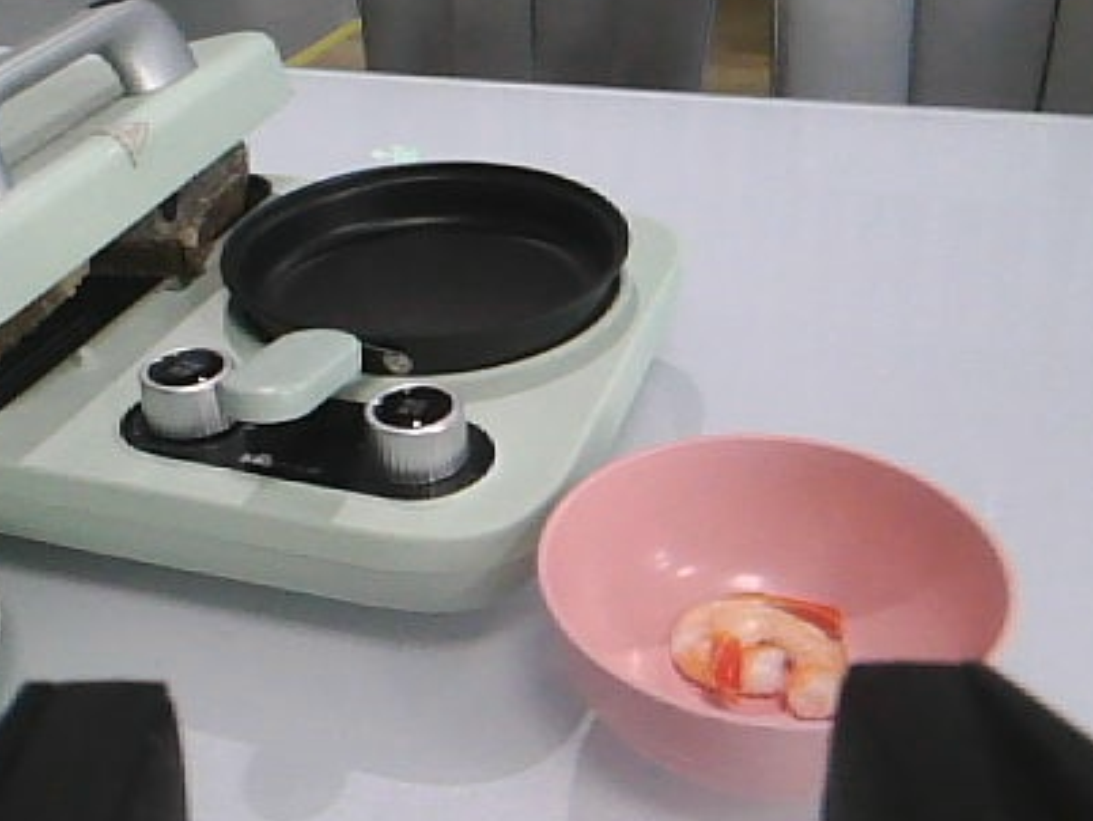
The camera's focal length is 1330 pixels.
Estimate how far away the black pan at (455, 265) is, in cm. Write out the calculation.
Physical span: about 15.7 cm
Edge pixels: (224, 278), (623, 257)
Span in the image = sqrt((623 - 224)^2 + (278 - 257)^2) = 400 px
Depth = focal length * physical span / span in the image = 1330 * 15.7 / 400 = 52.2 cm
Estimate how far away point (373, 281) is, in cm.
56.0
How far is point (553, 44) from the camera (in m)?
1.820
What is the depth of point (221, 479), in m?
0.434
